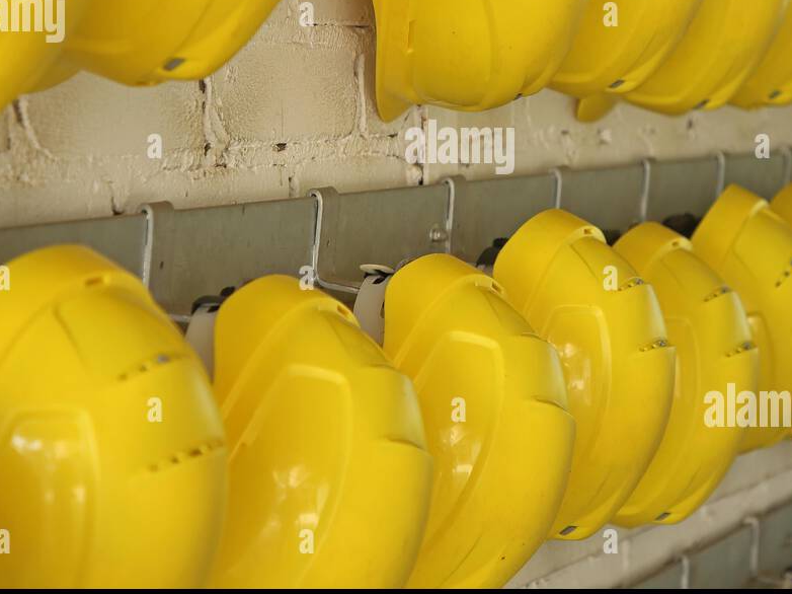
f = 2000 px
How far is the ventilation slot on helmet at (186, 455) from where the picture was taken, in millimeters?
Approx. 1253 millimeters
